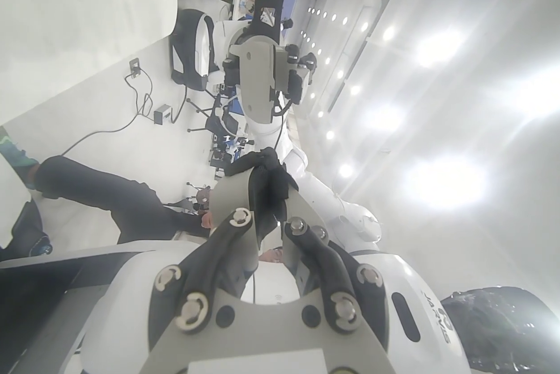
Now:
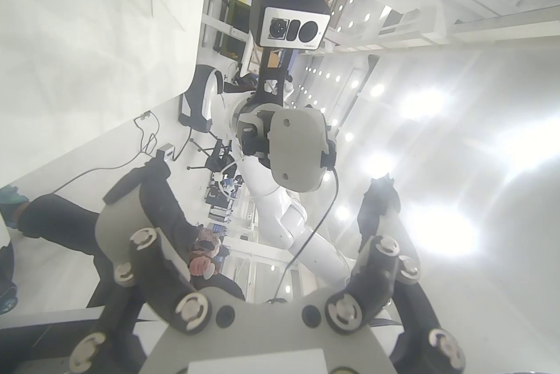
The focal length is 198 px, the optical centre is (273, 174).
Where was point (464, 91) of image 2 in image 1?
[489, 28]
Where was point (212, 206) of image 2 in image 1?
[217, 168]
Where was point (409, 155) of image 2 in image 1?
[418, 106]
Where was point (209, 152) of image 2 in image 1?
[208, 113]
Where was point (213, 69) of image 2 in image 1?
[202, 14]
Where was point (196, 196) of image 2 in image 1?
[200, 159]
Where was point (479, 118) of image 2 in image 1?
[501, 60]
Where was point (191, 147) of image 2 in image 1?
[189, 108]
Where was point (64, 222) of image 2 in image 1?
[77, 181]
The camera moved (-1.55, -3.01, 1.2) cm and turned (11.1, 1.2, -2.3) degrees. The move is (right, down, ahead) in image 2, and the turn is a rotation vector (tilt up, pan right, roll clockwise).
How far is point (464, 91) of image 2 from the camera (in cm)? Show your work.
Same point in image 1: (489, 28)
Lens distortion: small
Corrected for the turn = (489, 28) rotated by (-11.1, -1.2, 2.3) degrees = (463, 90)
Disparity in x = 463 - 464 = -1 px, too small to triangulate
Depth by eye ≈ 395.7 cm
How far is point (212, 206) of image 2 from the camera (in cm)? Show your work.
Same point in image 1: (217, 168)
Lens distortion: small
Corrected for the turn = (217, 168) rotated by (-11.1, -1.2, 2.3) degrees = (211, 204)
Disparity in y = 204 - 206 = -2 px, too small to triangulate
Depth by eye ≈ 470.9 cm
